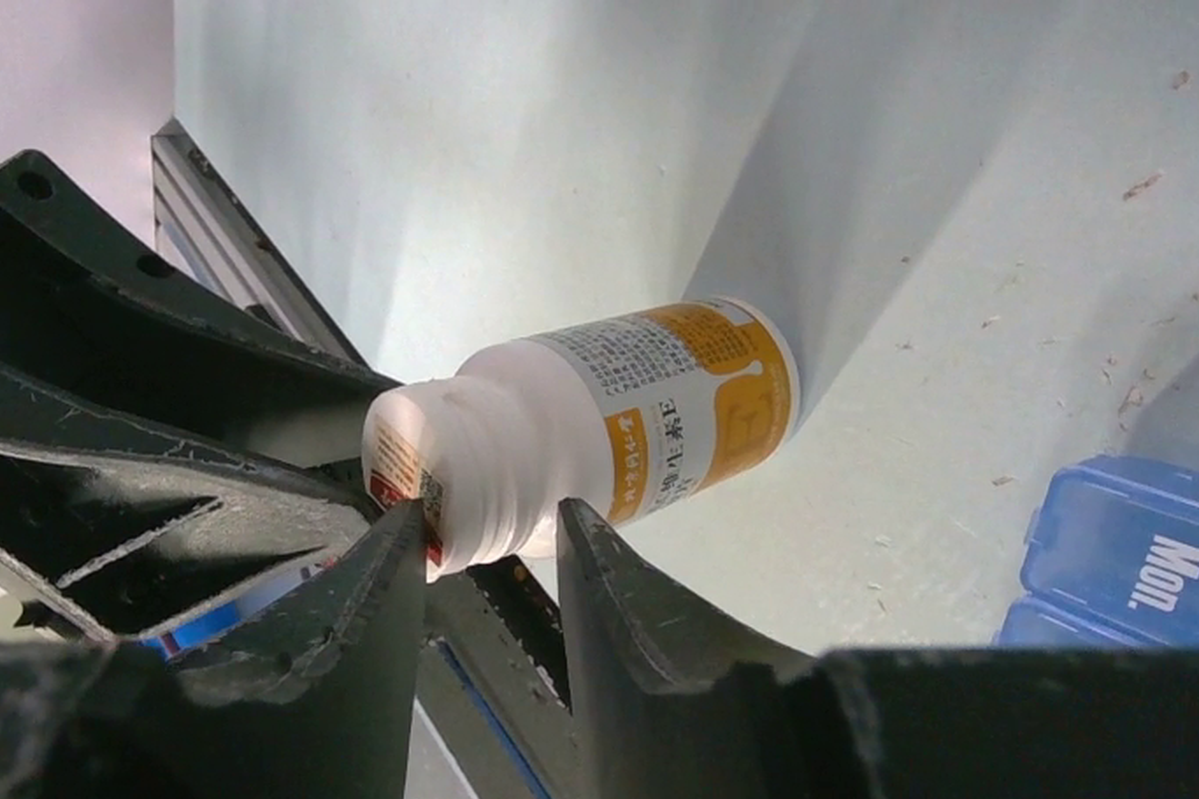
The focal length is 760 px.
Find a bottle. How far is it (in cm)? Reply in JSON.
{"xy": [615, 411], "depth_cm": 15.8}
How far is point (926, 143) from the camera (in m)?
0.16
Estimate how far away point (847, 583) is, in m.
0.20
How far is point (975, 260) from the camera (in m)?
0.16
